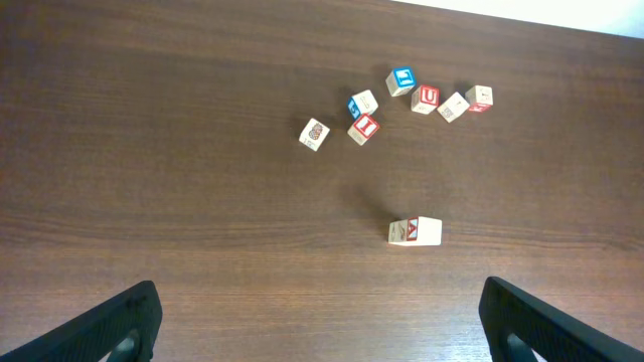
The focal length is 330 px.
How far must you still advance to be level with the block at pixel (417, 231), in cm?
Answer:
26
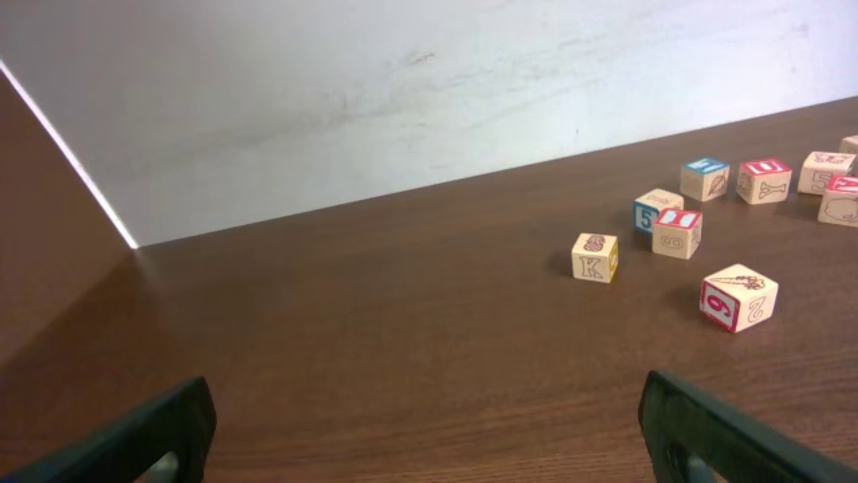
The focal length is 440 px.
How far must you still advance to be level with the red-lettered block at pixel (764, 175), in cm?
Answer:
31
